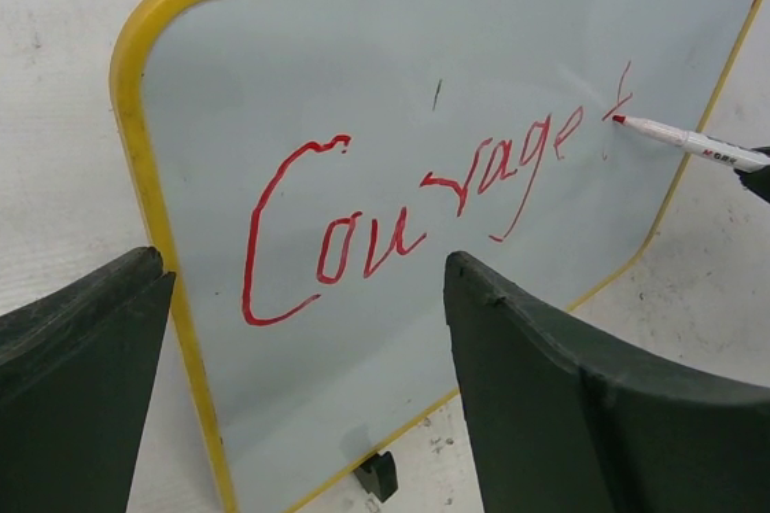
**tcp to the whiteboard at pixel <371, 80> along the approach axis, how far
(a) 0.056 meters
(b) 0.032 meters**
(a)

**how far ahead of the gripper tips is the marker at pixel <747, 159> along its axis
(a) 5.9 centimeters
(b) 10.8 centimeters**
(b)

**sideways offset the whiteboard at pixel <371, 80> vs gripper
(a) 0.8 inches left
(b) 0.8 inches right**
(b)

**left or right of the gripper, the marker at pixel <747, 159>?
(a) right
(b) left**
(a)

